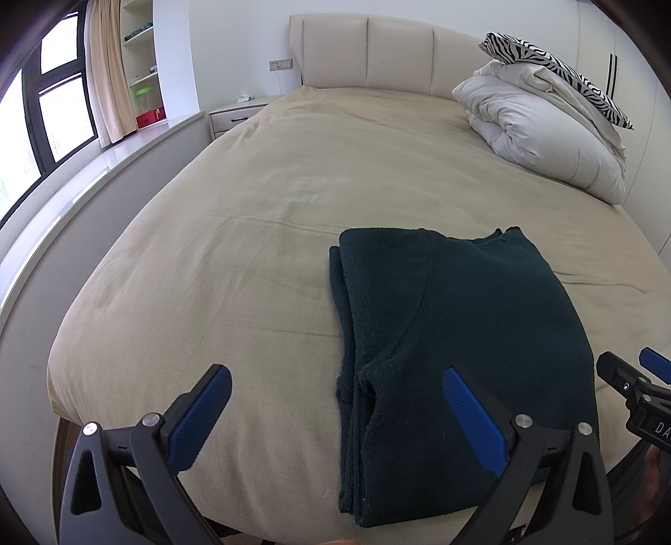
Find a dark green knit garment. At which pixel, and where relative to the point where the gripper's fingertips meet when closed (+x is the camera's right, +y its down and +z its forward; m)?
(457,331), offset (0.097, -0.003, 0.056)

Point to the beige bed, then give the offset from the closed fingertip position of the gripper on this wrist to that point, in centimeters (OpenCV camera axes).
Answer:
[293,176], offset (-6.9, -22.6, 26.4)

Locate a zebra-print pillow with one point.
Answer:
(557, 71)

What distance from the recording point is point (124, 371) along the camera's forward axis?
0.586ft

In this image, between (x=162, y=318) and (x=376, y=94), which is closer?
(x=162, y=318)

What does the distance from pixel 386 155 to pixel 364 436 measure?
502mm

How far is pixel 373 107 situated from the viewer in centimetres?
88.7

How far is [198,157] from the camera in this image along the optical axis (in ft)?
1.642

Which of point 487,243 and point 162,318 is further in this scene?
point 487,243

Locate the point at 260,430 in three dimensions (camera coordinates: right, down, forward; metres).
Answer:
(-0.054, 0.100, 0.162)

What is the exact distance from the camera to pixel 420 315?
0.198 m

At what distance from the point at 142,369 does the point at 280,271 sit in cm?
17.2

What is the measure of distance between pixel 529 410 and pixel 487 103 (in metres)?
0.884

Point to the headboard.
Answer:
[369,55]

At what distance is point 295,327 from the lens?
21.8 cm

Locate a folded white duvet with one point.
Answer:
(545,134)

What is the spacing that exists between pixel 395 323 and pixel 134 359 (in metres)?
0.242

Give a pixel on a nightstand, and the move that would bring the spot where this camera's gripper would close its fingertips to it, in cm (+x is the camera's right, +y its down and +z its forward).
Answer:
(239,111), offset (-66.6, -128.0, 124.0)

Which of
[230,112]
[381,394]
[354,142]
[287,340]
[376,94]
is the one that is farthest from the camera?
[230,112]

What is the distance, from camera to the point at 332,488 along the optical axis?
137 mm

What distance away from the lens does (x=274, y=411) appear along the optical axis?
172mm

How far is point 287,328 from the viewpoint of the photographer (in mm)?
217

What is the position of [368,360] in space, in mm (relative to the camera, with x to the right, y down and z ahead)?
(21, 45, 163)
